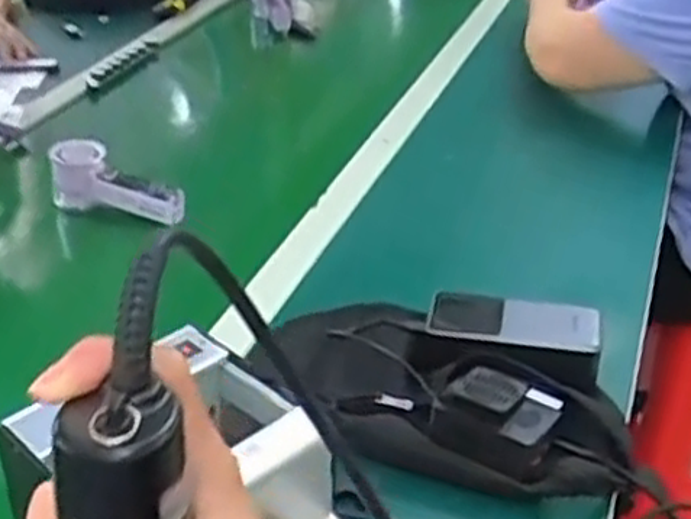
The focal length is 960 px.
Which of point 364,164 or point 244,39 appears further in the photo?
point 244,39

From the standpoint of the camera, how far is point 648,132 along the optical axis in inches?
49.40

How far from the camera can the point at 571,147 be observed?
127.2 centimetres

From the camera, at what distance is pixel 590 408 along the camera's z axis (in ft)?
2.221

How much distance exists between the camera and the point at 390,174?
4.117ft

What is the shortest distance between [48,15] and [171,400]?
158.6 cm

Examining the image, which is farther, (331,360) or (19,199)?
(19,199)

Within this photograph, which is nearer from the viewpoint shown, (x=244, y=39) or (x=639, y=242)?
(x=639, y=242)

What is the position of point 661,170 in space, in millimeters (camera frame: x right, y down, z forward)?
(414, -117, 1263)

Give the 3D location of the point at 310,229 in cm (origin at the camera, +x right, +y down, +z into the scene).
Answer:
(-4.8, -4.1, 132.6)

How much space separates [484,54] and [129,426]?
98.2 cm

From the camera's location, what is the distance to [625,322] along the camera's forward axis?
1296mm

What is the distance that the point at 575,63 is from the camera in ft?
3.999

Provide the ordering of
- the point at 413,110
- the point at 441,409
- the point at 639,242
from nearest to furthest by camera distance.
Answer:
the point at 441,409, the point at 413,110, the point at 639,242

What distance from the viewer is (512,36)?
1.233 meters

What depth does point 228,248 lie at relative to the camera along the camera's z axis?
238.0 centimetres

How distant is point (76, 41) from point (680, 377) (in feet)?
3.682

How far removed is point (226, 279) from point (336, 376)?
0.422 metres

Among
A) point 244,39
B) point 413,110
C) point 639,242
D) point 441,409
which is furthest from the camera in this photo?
point 244,39

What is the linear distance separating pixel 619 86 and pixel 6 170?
848mm

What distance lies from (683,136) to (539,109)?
0.600 feet

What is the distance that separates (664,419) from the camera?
60.52 inches

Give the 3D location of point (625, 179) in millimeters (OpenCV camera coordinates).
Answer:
(372, -107, 1281)
